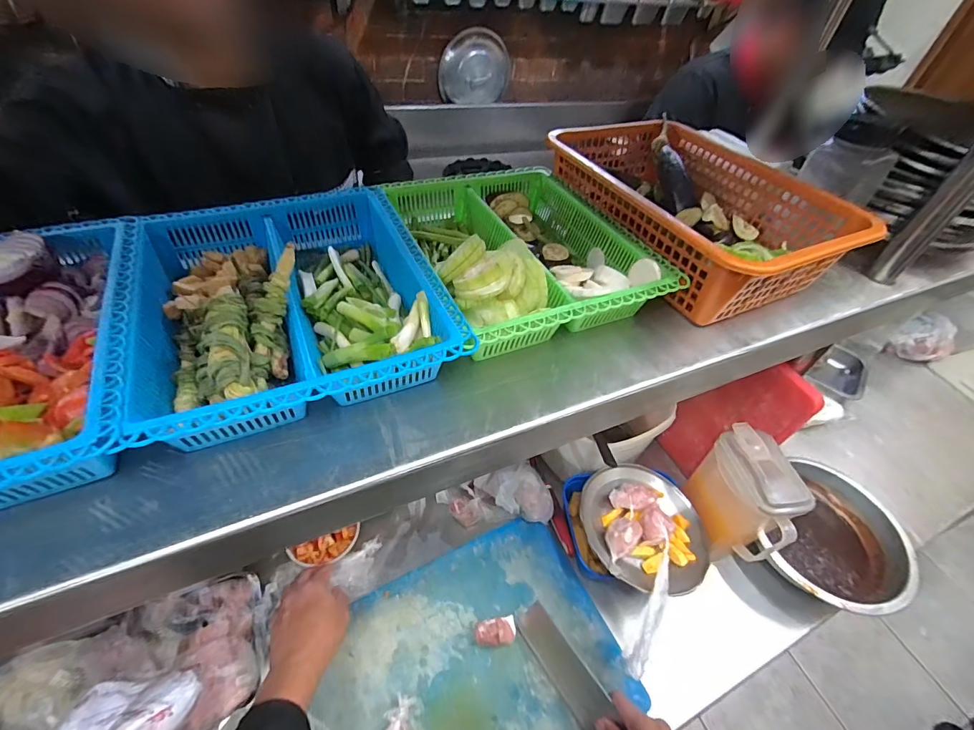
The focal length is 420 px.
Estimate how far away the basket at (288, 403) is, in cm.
34.7
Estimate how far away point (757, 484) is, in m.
0.60
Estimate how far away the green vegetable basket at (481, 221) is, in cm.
42.0
